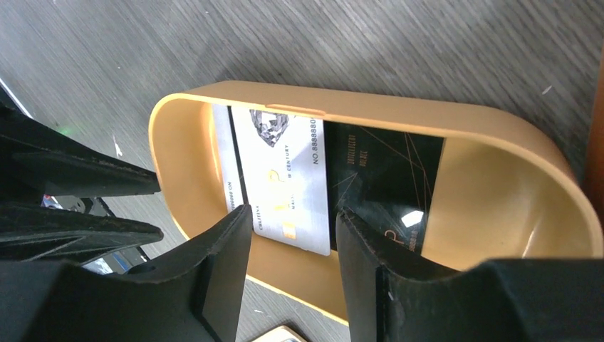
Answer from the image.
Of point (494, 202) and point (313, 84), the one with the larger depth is point (313, 84).
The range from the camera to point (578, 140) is 0.106m.
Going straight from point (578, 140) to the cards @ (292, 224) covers 0.130m.
